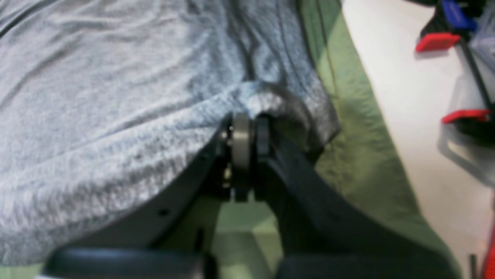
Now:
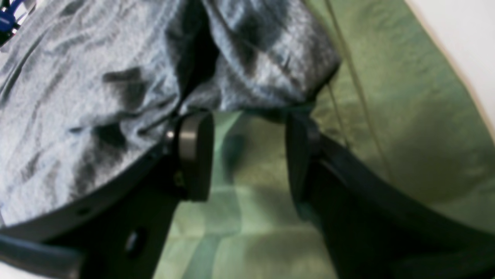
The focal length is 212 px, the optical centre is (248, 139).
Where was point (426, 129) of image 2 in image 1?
[379, 182]
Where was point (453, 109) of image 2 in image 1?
[392, 173]
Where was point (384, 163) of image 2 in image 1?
[356, 197]
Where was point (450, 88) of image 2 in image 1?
[392, 161]
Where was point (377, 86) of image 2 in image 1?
[357, 150]
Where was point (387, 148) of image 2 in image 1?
[359, 189]
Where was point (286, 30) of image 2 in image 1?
[308, 97]
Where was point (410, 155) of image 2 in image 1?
[370, 195]
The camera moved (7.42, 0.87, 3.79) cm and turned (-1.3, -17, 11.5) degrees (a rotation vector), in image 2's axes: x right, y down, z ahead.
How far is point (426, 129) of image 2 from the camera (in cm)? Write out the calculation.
Same point in image 1: (379, 182)
Lens distortion: small
Without the rotation = (379, 182) rotated by (1.3, 17, -11.5) degrees = (497, 147)
Shift in x = 497 - 426 = 71 px
Pixels from centre = 497 - 248 = 249 px
Depth = (focal length * move right - pixels from centre * move ahead) / shift = (212 * 7.42 - 249 * 3.79) / 71 = (1573.04 - 943.71) / 71 = 629.33 / 71 = 8.9 cm
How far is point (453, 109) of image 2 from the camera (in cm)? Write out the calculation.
Same point in image 1: (392, 173)
Lens distortion: small
Without the rotation = (392, 173) rotated by (1.3, 17, -11.5) degrees = (516, 132)
Shift in x = 516 - 453 = 63 px
Pixels from centre = 516 - 248 = 268 px
Depth = (focal length * move right - pixels from centre * move ahead) / shift = (212 * 7.42 - 268 * 3.79) / 63 = (1573.04 - 1015.72) / 63 = 557.32 / 63 = 8.8 cm
